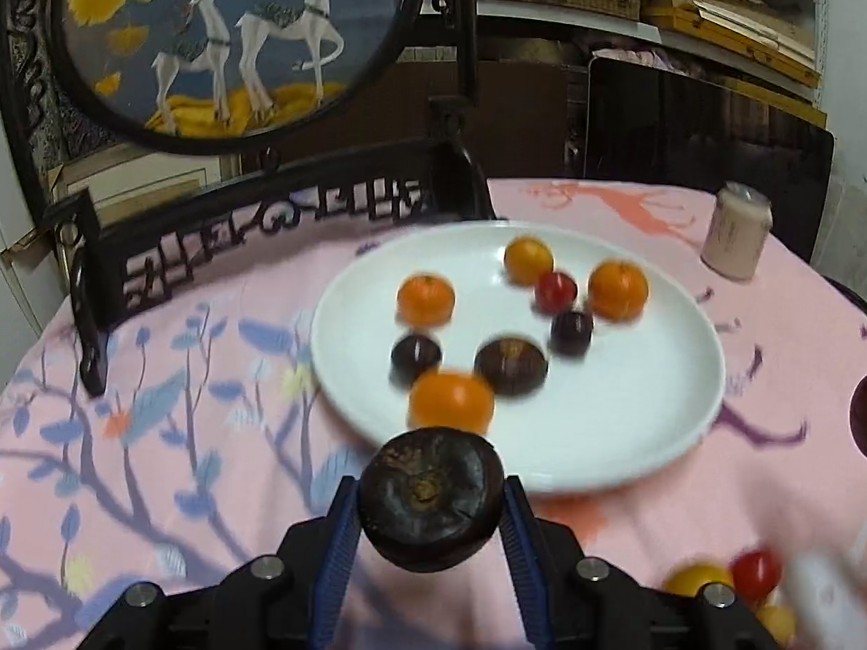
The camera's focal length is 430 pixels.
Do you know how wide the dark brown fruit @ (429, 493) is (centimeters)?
Around 3.7 centimeters, I'd say.
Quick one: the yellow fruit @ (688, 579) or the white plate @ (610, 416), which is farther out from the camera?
Farther: the white plate
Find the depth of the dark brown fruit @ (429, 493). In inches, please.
It's roughly 4.3 inches from the lens.
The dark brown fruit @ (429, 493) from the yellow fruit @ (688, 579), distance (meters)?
approx 0.117 meters
